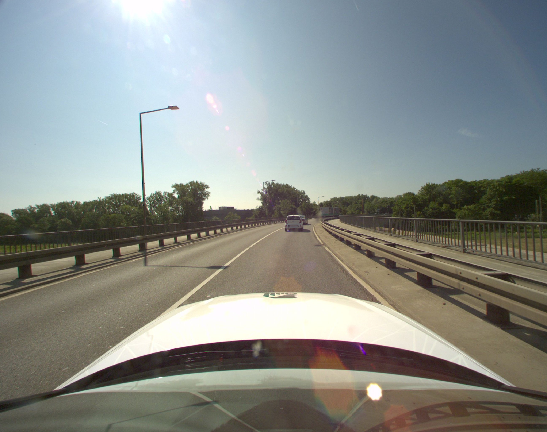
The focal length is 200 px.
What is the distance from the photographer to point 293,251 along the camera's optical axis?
28.0ft

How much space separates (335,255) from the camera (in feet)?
23.8

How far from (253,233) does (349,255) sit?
37.1 ft

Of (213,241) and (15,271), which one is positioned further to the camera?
(213,241)

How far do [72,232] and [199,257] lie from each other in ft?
19.9

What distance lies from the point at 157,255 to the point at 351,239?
7505mm

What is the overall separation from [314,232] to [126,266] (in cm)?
1268

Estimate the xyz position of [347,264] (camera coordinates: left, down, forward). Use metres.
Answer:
(-2.02, 1.43, 5.93)

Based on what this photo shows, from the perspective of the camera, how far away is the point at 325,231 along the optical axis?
16207 millimetres

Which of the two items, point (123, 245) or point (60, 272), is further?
point (123, 245)

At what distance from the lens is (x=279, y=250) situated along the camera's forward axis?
347 inches

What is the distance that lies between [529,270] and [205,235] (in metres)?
15.4

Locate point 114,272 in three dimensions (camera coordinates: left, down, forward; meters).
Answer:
(4.66, 1.62, 5.86)

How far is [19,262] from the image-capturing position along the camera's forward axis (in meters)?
4.82

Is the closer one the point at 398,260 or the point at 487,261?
the point at 398,260

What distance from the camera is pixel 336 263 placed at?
6212mm

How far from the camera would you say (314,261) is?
6609mm

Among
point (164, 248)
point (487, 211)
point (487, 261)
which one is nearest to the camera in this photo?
point (487, 261)

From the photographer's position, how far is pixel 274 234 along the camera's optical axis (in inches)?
636

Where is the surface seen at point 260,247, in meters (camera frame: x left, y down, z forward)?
(0.80, 1.52, 9.55)

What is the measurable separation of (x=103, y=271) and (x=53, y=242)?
14.9 ft

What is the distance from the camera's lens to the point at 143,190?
1353 centimetres

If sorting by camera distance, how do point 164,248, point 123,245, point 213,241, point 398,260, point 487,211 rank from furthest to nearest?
point 487,211 → point 213,241 → point 164,248 → point 123,245 → point 398,260
